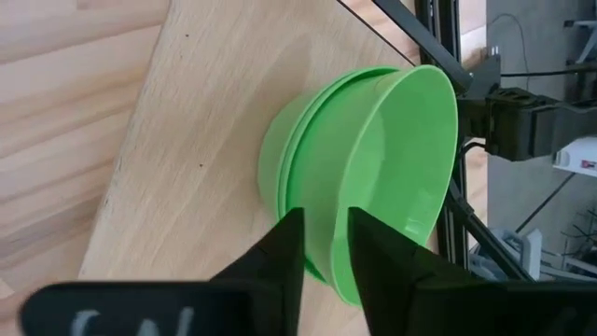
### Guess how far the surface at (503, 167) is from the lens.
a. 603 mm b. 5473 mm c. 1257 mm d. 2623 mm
d. 2623 mm

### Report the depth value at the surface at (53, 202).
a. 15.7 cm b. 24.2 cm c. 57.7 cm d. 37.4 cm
b. 24.2 cm

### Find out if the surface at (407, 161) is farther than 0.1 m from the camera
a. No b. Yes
b. Yes

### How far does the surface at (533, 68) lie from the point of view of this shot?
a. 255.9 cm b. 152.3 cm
a. 255.9 cm

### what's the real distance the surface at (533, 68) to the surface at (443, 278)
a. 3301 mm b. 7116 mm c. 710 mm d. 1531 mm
a. 3301 mm

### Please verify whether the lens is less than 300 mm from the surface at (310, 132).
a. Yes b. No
a. Yes

